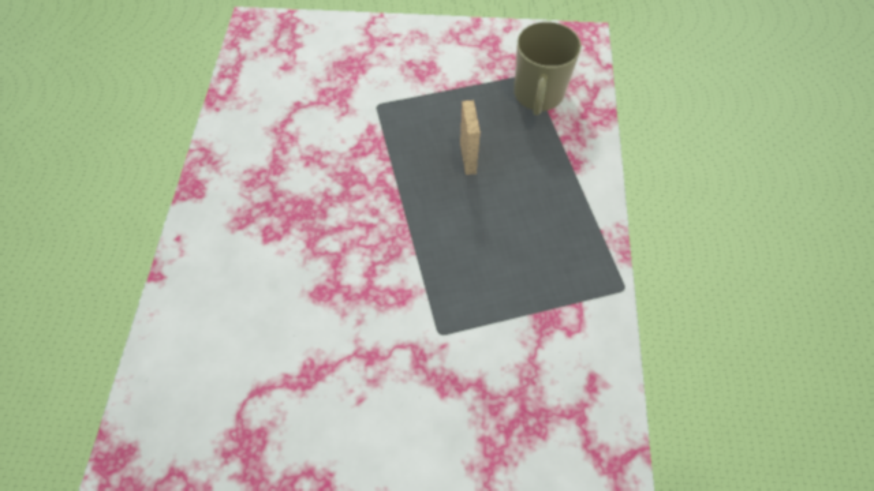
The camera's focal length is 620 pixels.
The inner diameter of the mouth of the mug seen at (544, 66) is 7.8 cm.
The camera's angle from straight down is 29°.
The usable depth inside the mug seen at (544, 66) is 8.5 cm.
